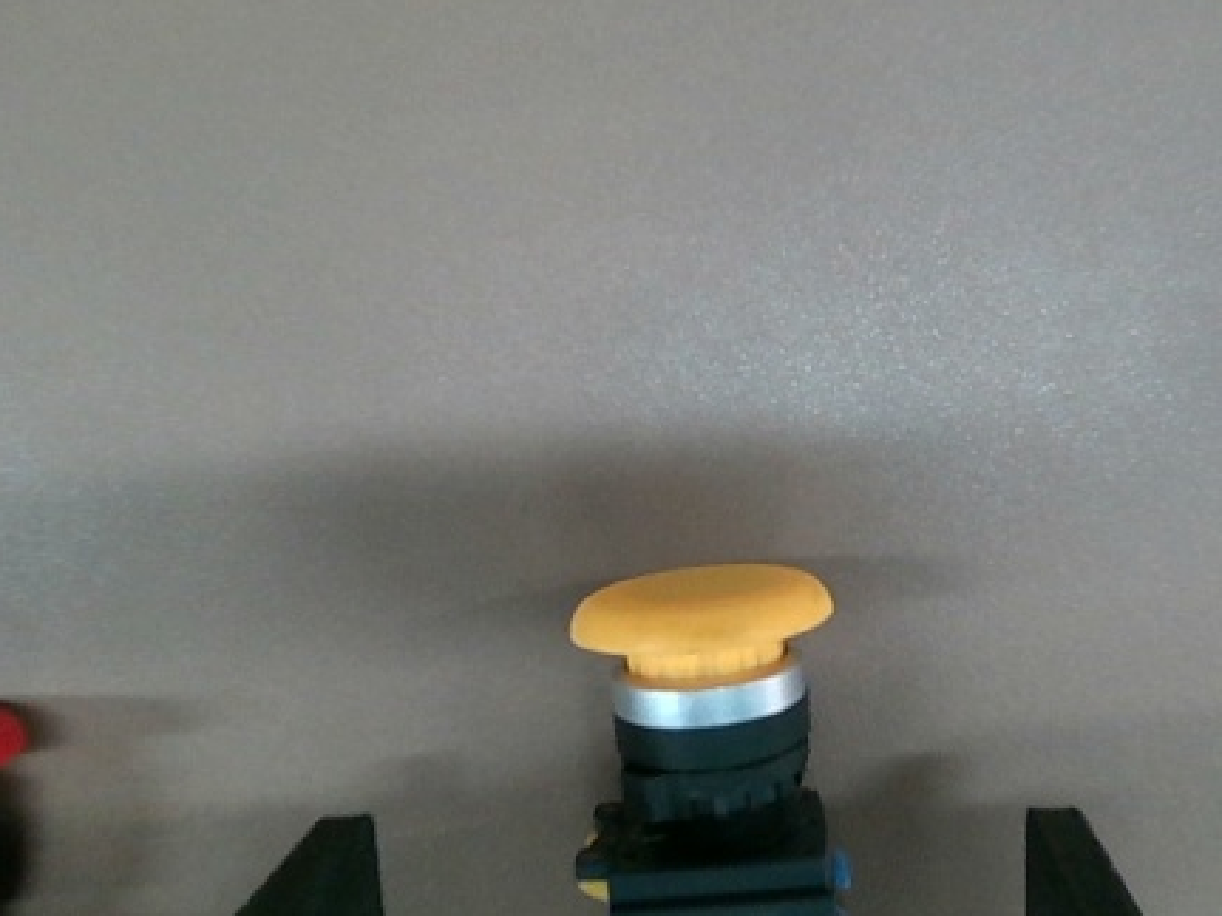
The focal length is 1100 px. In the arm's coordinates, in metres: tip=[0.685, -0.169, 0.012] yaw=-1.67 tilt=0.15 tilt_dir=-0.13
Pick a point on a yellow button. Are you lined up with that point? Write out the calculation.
Yellow button: pixel (707, 625)
Where the gripper would land: (703, 829)
Offset right in the picture ≈ 0.001 m
Offset up in the picture ≈ 0.031 m
Picture right, in the arm's axes = (cos(yaw), sin(yaw)) = (cos(-1.67), sin(-1.67)) = (-0.099, -0.995)
Picture up, in the arm's axes = (-sin(yaw), cos(yaw)) = (0.995, -0.099)
Move = offset right × picture right + offset up × picture up = 0.001 × (-0.099, -0.995) + 0.031 × (0.995, -0.099) = (0.031, -0.004) m
Goal = tip + move = (0.685, -0.169) + (0.031, -0.004) = (0.716, -0.173) m
Length of the move = √(0.031² + (-0.004)²) = 0.031 m
Lined up (within 0.02 m)? 0.031 ≥ 0.02, so no
